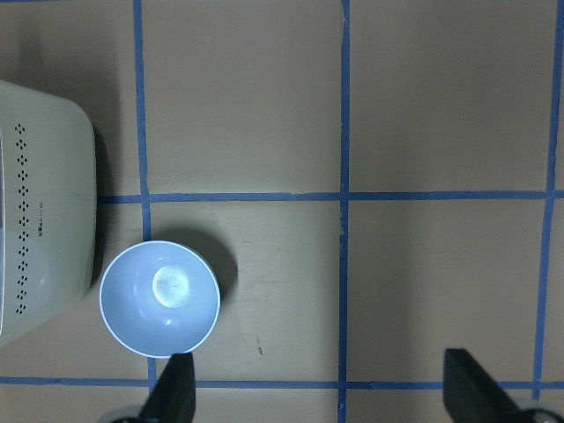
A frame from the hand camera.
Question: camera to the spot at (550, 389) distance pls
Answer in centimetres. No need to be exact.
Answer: About 53 cm

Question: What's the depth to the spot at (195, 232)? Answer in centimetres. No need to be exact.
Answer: About 51 cm

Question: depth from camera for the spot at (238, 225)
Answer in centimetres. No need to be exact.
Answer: About 50 cm

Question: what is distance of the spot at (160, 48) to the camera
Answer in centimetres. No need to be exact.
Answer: About 47 cm

